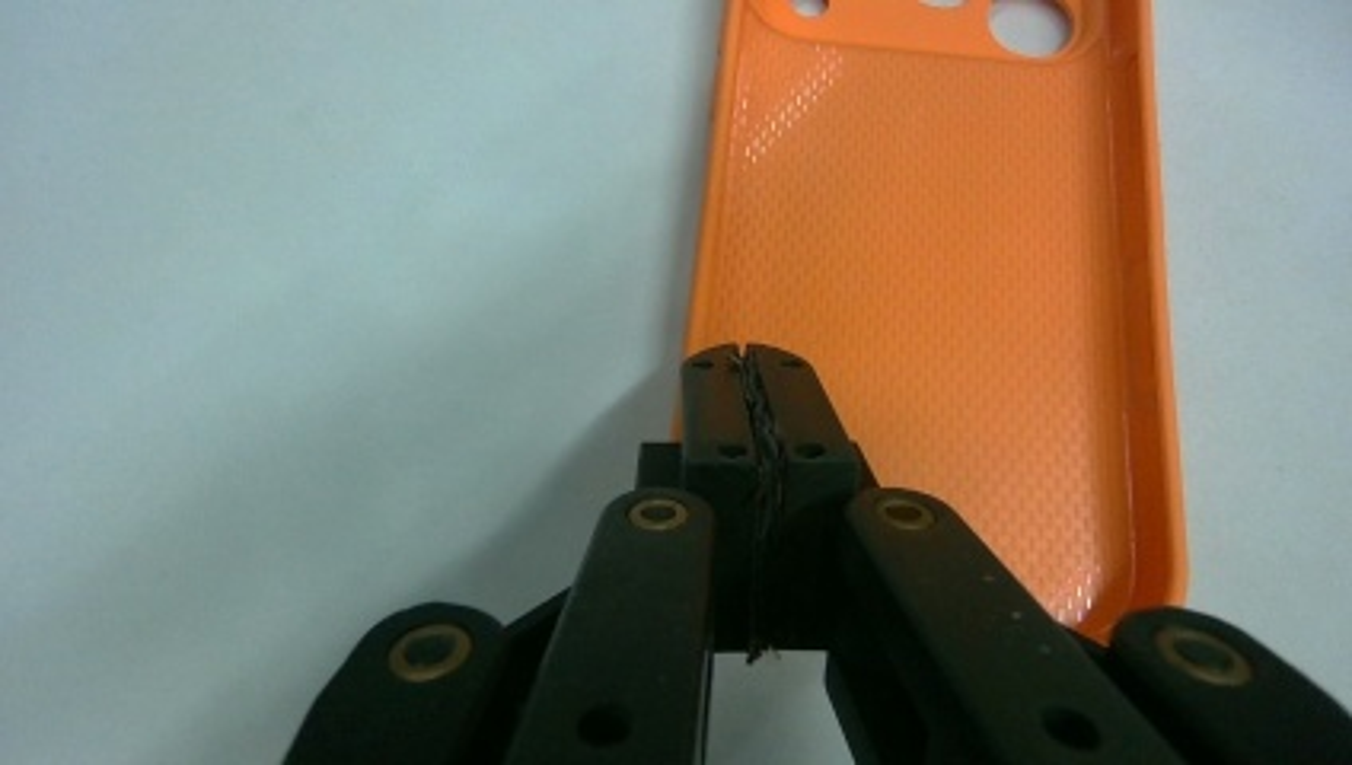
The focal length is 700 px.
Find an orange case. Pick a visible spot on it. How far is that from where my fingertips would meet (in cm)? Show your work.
Where the fingertips would meet: at (735, 428), depth ≈ 11.4 cm
Orange case: at (932, 237), depth ≈ 12.4 cm
Forward = object depth - fingertip depth = 12.4 - 11.4 = 1.0 cm
Right of the fingertips ≈ 3.6 cm
Down from the fingertips ≈ -3.4 cm
Total distance = √(forward² + right² + down²) = √(1.0² + 3.6² + (-3.4)²) = 5.1 cm
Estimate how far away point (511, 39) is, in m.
0.14
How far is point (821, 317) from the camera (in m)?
0.12
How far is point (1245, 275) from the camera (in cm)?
12.2
